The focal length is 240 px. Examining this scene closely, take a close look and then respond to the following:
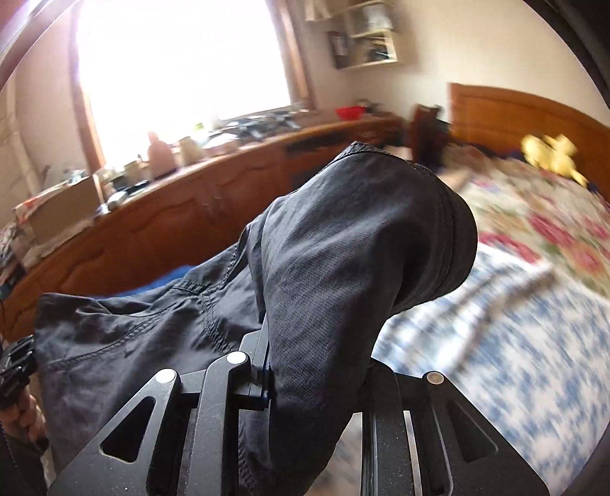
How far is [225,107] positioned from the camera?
1163mm

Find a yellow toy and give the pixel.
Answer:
[549,153]

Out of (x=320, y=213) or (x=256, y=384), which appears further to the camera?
(x=320, y=213)

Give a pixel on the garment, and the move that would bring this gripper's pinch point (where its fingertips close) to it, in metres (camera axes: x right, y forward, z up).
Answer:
(343,237), offset (0.016, -0.042, 0.043)

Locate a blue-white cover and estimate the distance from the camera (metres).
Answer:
(476, 363), 0.255 metres

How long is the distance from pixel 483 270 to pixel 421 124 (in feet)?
2.595

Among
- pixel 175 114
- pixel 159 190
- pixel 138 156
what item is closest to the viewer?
pixel 159 190

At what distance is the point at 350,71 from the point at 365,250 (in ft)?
7.089

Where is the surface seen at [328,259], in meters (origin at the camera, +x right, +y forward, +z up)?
(0.011, 0.085, -0.002)

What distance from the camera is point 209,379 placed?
0.221 feet

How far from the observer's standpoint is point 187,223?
799mm

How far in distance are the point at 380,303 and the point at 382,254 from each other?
0.018 metres

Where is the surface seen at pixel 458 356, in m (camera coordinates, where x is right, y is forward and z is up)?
(0.246, 0.272, -0.158)

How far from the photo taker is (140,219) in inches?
26.46

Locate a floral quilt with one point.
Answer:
[533, 229]

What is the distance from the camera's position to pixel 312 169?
1.121 meters

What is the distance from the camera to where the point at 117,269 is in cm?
64.9

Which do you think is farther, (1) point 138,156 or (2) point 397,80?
(2) point 397,80

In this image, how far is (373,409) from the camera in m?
0.055

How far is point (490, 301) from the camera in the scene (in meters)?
0.321

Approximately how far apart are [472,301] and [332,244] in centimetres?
41.2
